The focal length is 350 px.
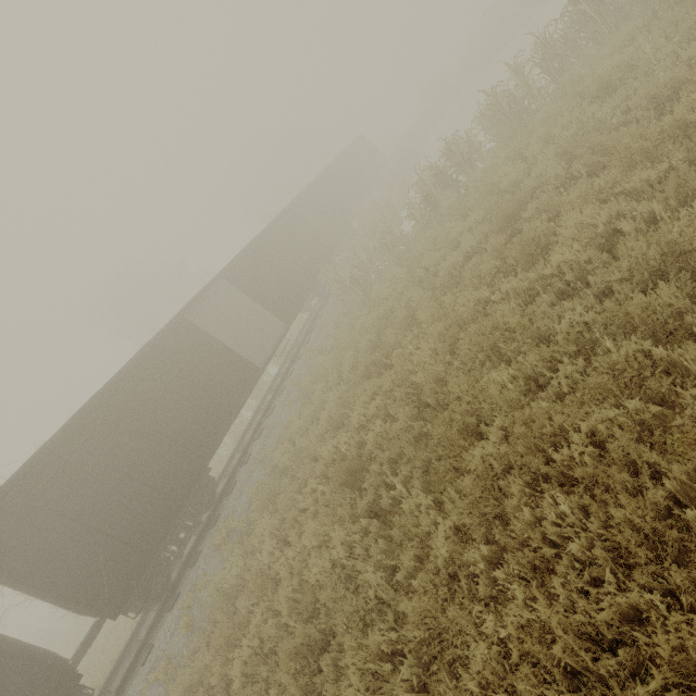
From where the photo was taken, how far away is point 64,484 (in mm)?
8359

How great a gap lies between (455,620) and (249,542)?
20.8 ft

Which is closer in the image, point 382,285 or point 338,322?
point 382,285

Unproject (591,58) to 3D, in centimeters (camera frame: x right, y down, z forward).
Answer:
(674, -804, 966)

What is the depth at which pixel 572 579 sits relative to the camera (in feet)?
9.16

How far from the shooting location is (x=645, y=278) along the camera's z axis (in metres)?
3.89

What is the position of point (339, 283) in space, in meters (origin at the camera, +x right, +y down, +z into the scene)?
(-0.34, -2.70, 14.51)

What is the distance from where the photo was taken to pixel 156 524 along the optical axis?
904cm

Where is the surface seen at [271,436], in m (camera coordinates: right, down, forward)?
(-2.60, 3.01, 11.81)

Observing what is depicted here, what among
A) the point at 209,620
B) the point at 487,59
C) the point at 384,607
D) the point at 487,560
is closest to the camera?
the point at 487,560

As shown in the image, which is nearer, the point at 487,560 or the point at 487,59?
the point at 487,560

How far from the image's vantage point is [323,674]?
13.8ft

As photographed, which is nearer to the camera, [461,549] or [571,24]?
[461,549]

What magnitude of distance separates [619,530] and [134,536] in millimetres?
10046

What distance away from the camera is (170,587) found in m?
9.24

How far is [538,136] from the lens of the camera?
29.9 ft

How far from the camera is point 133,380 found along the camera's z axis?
411 inches

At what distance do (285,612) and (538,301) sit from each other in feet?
19.8

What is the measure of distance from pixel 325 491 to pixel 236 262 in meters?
11.7

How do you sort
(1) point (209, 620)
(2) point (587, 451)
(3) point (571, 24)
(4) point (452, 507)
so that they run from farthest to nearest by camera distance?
1. (3) point (571, 24)
2. (1) point (209, 620)
3. (4) point (452, 507)
4. (2) point (587, 451)

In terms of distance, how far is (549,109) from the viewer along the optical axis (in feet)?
31.9

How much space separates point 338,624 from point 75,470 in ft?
26.0

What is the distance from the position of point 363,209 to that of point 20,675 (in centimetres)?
2379
